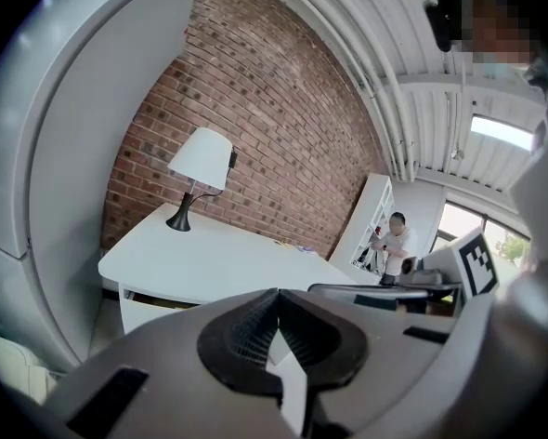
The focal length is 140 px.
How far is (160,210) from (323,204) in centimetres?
134.2

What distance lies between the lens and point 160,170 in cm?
60.9

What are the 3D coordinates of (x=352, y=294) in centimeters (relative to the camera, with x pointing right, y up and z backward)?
(7.1, -6.8, -10.9)

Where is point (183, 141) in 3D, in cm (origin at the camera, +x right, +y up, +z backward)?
(-48.4, 41.4, -62.3)

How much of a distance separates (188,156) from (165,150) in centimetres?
39.9

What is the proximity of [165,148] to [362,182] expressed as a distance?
2.128 m

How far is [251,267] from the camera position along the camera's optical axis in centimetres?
50.4

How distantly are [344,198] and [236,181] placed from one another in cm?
129.2

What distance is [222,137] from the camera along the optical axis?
427mm

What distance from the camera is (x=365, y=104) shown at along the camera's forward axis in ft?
4.183

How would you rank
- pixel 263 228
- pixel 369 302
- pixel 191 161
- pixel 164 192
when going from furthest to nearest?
pixel 263 228 > pixel 164 192 > pixel 191 161 > pixel 369 302

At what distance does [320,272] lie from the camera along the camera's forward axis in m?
0.802

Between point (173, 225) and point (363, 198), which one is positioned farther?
point (363, 198)

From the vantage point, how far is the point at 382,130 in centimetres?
151.9

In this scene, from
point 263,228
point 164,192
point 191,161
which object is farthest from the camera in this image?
point 263,228

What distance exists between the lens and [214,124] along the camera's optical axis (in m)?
0.671

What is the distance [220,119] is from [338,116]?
111.5 cm

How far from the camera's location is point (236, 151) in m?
0.793

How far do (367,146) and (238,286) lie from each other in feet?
6.979

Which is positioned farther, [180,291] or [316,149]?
[316,149]

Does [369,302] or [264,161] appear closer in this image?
[369,302]

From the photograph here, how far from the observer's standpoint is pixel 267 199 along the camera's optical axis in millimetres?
1022

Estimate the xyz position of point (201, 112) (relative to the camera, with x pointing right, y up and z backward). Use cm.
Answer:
(-40.0, 58.5, -61.0)
